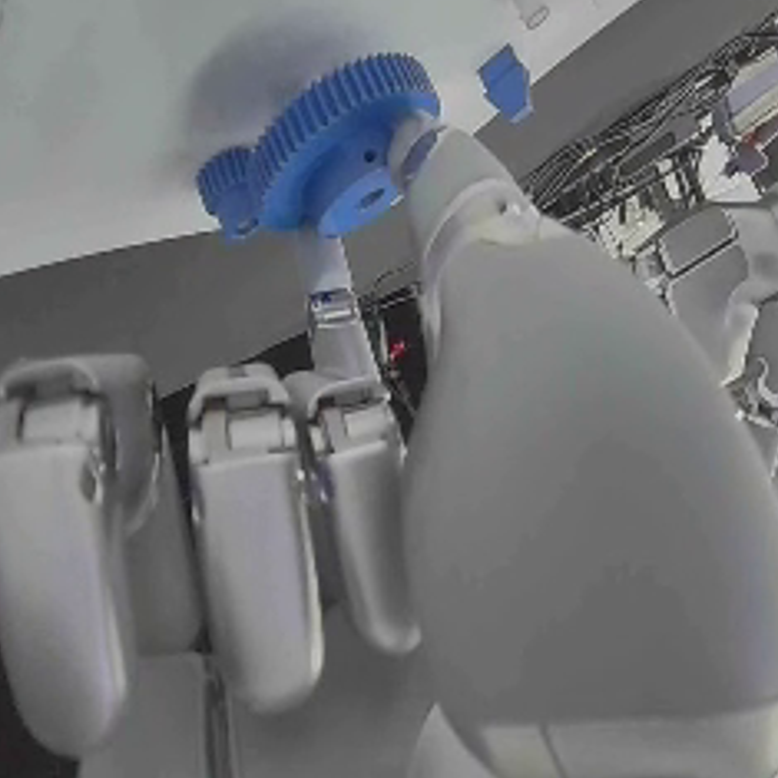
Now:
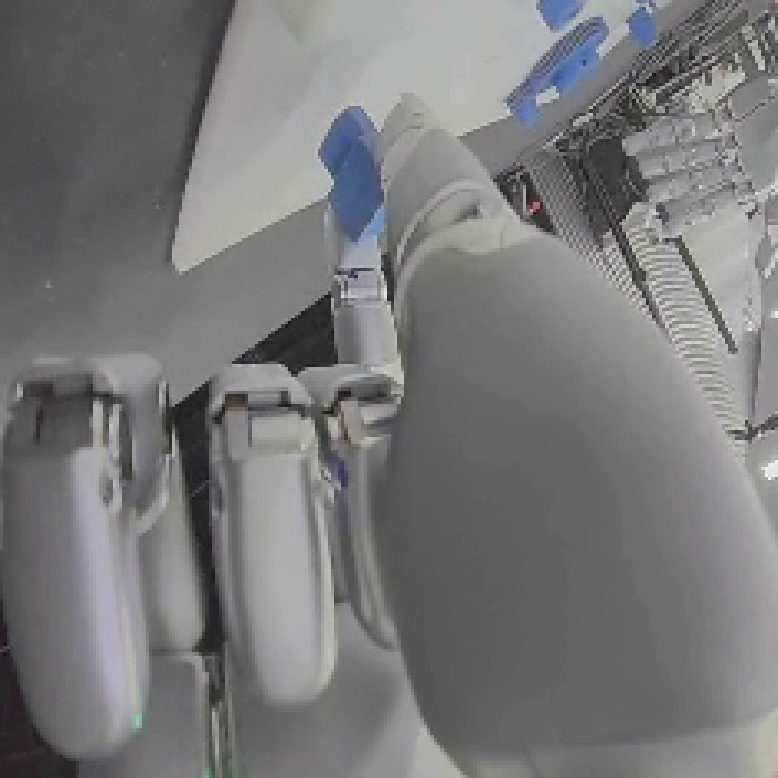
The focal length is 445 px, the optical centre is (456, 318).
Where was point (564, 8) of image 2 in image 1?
moved
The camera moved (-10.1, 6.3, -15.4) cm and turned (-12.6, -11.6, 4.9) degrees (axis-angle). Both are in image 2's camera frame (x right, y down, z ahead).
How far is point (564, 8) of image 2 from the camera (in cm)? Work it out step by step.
Match in image 1: it moved, so can't triangulate
Depth: about 11.7 cm
